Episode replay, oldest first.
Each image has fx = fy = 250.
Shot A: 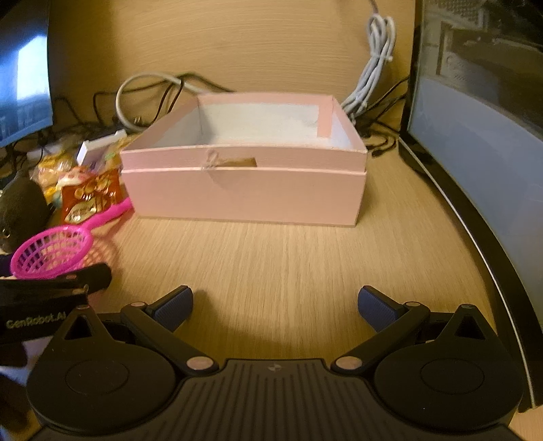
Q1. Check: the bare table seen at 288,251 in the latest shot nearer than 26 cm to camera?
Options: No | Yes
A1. Yes

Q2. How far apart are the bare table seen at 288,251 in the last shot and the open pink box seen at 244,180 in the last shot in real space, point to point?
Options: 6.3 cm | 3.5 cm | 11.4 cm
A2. 6.3 cm

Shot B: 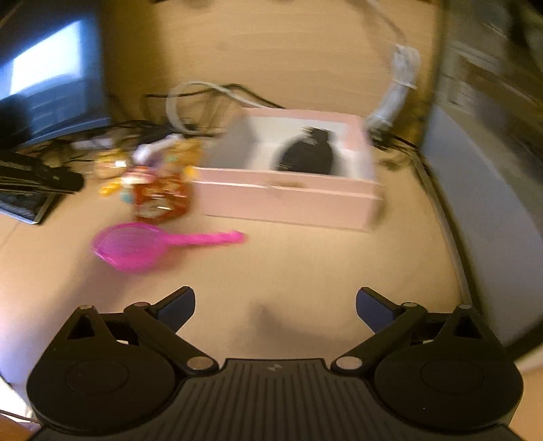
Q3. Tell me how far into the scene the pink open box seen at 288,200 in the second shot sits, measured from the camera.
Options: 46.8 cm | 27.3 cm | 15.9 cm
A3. 27.3 cm

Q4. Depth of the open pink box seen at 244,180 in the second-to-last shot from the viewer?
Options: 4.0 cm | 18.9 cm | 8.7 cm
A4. 18.9 cm

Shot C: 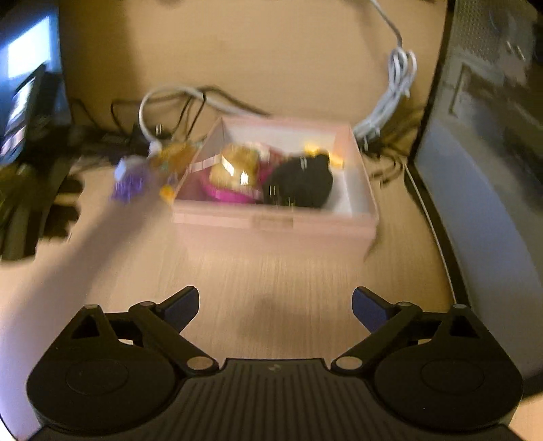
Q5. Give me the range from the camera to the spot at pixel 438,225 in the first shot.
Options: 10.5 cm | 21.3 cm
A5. 21.3 cm

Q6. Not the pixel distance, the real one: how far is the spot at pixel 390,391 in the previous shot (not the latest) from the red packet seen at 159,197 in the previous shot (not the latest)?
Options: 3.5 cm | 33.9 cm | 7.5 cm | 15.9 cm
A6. 33.9 cm

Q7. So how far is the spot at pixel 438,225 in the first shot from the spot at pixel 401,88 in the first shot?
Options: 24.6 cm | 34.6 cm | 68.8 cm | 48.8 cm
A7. 24.6 cm

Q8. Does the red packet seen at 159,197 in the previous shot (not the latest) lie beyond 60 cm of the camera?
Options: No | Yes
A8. No

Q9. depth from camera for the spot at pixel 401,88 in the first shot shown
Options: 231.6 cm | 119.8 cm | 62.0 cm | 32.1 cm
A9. 32.1 cm

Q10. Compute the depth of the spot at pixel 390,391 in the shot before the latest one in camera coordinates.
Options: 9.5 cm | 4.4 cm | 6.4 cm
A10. 4.4 cm

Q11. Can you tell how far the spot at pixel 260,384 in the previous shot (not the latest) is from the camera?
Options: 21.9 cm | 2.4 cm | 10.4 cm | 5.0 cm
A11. 5.0 cm

